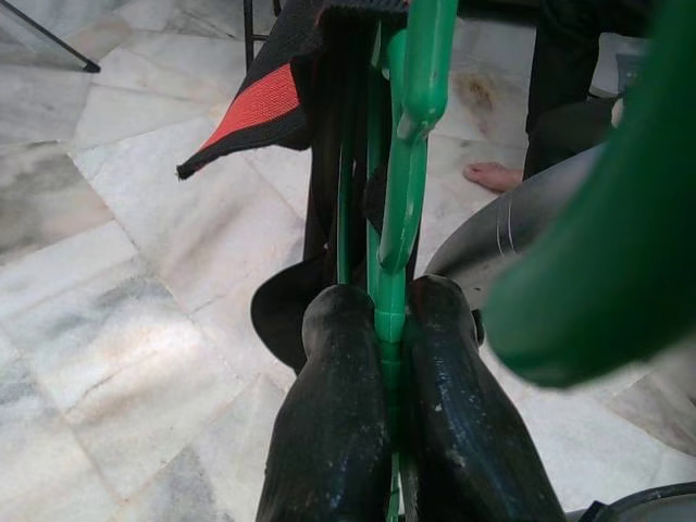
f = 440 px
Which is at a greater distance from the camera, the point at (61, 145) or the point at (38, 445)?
the point at (61, 145)
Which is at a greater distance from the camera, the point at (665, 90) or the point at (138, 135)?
the point at (138, 135)
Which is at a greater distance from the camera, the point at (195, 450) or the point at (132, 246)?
the point at (132, 246)
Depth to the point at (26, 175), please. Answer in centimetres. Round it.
100 centimetres
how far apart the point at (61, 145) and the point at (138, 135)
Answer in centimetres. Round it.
18 centimetres
